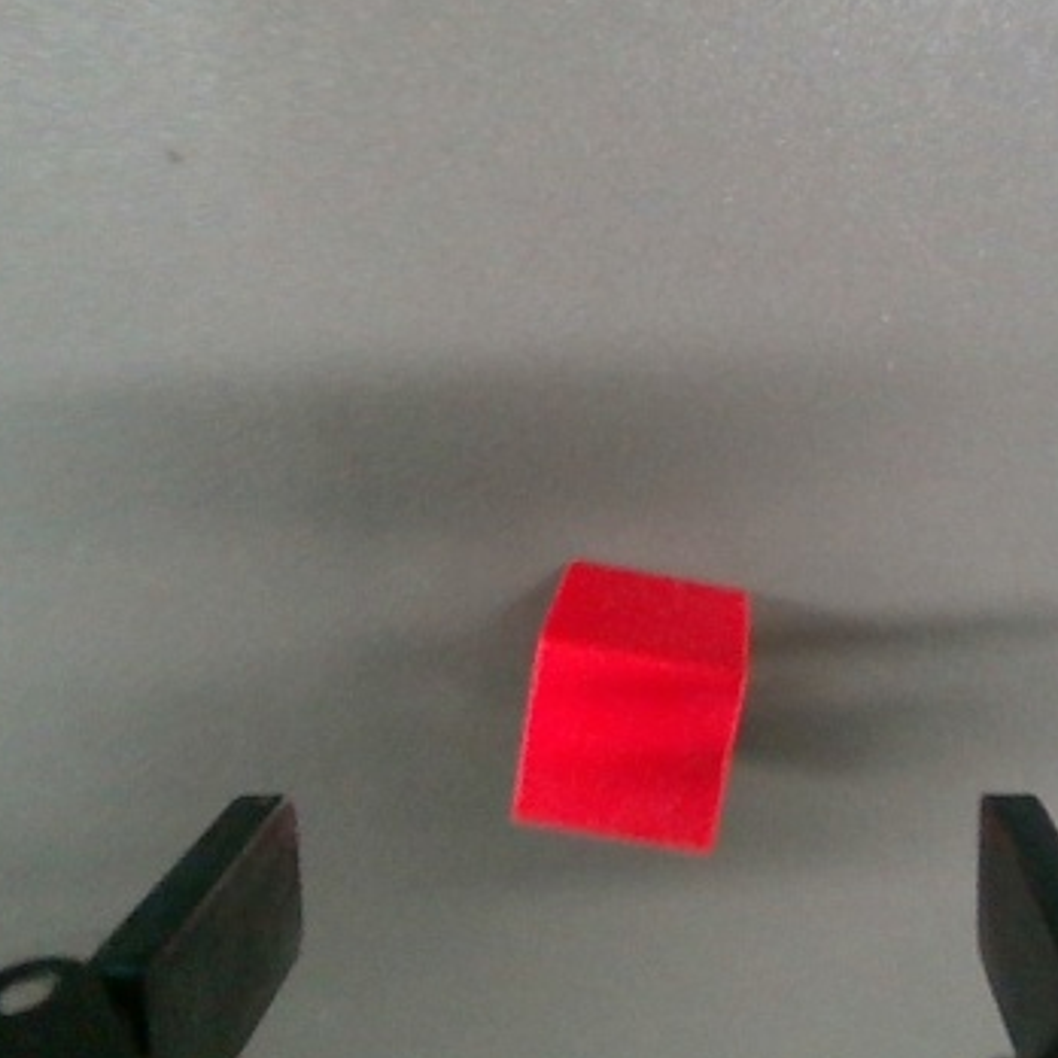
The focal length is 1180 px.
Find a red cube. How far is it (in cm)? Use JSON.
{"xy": [630, 706], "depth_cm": 19.5}
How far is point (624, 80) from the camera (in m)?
0.206
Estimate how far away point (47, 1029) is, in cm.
10.0
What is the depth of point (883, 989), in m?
0.248
